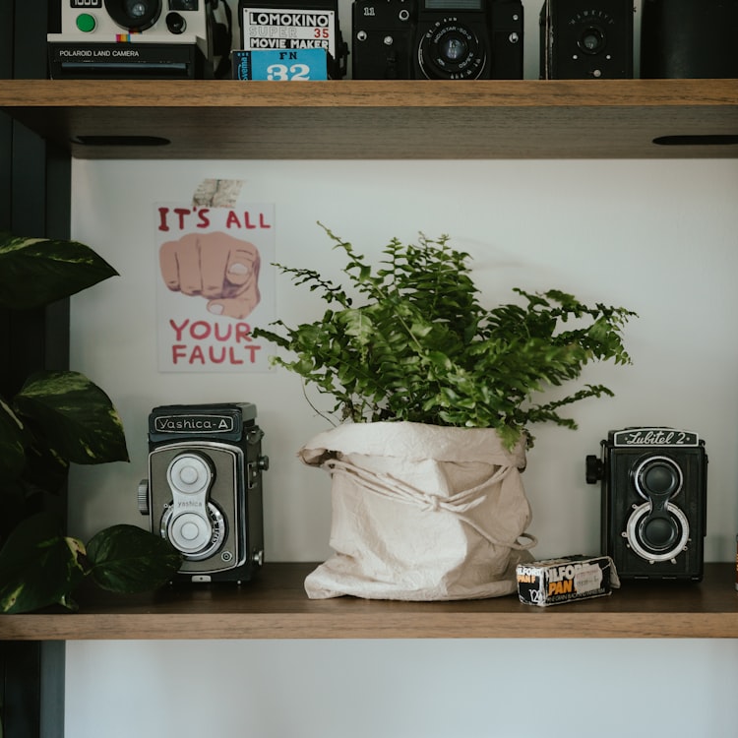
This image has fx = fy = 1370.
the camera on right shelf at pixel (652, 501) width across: 8.4 centimeters
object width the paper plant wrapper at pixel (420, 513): 15.4 centimeters
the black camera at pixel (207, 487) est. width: 10.2 centimeters
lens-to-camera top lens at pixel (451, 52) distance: 111.0 centimeters
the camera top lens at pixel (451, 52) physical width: 5.5 centimeters
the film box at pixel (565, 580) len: 7.8 centimeters
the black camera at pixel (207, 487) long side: 14.4 centimeters
